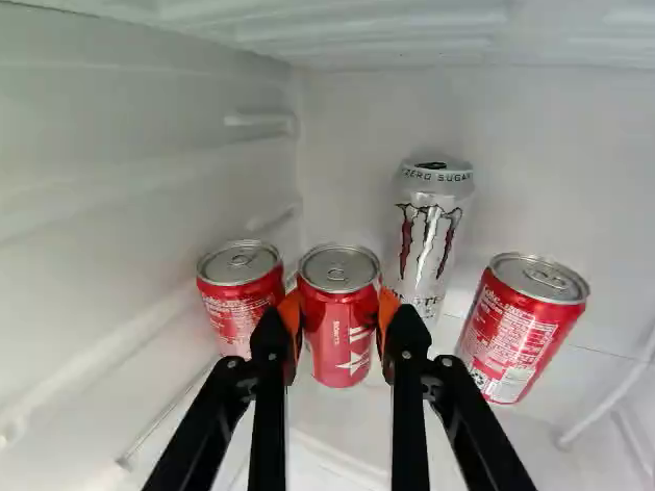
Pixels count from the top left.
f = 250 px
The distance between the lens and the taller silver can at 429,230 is 18.5 centimetres.
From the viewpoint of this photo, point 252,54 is 19.4 centimetres away.
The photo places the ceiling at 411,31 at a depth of 11.4 centimetres.
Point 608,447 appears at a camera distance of 22.0 centimetres.
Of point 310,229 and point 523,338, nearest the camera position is point 523,338.
